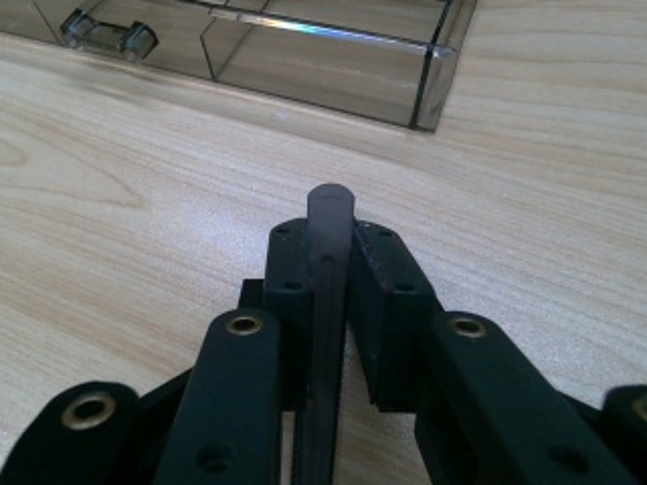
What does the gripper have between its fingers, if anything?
A slim dark grey stick
Who's closer to the camera, the spot at (330, 217) or the spot at (474, 114)?
spot at (330, 217)
Please tell me the depth of the spot at (158, 322) as seen from the camera. Answer in centimetres. Number only.
11.1
How much farther off is the spot at (514, 95) than the spot at (645, 245), in centimetres? Number only.
2.9
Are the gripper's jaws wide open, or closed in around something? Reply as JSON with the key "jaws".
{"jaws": "closed in around something"}
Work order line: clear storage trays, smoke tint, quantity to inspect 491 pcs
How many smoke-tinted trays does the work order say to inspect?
The work order says to inspect 491 pcs.
I need to know which is nearer the camera, the spot at (172, 156) or the spot at (591, 271).
spot at (591, 271)
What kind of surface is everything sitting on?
Everything is on a pale surface with a wood-grain pattern.
